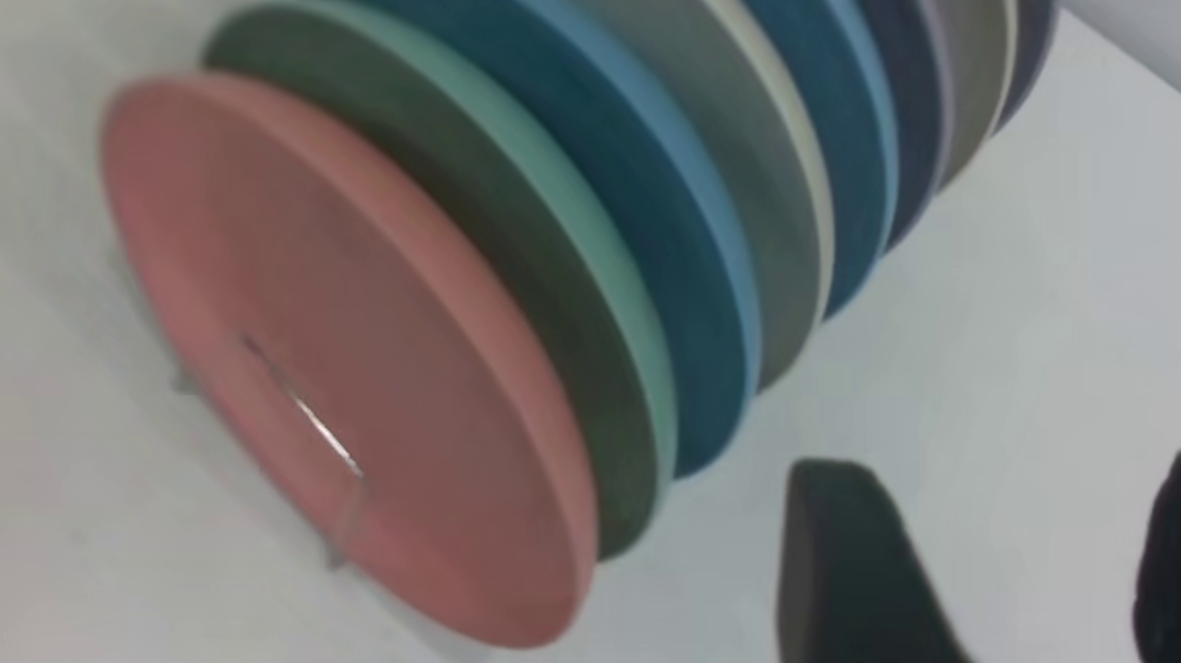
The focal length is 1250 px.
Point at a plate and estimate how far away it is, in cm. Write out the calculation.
Pixel: (319, 293)
Endpoints: (151, 80), (572, 619)
Size in pixels = √((572 − 151)² + (619 − 80)²) = 684 px
Real size ≈ 18.5 cm
Distance = focal length × real size ÷ size in pixels = 1250 × 18.5 ÷ 684 = 33.8 cm
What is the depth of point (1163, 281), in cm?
61.5
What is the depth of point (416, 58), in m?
0.30
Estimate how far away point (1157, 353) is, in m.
0.60
